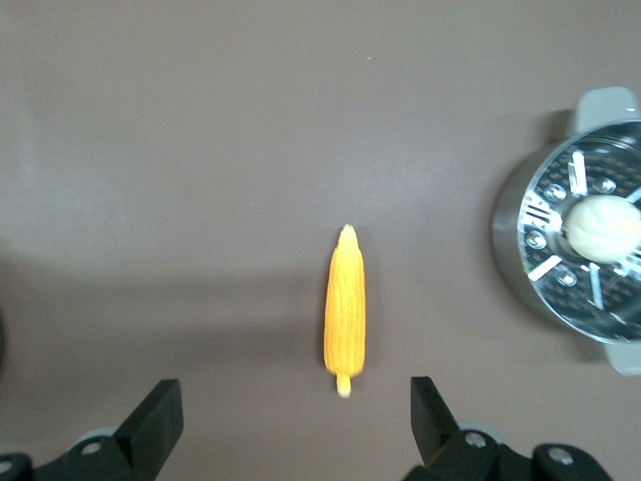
Input: Planning a pinch grasp: is the corn narrower than the 9.5 cm finger gap?
A. Yes
B. No
Output: A.
Input: Sanity check: how long is the corn really?
A. 21 cm
B. 10 cm
C. 5 cm
Output: A.
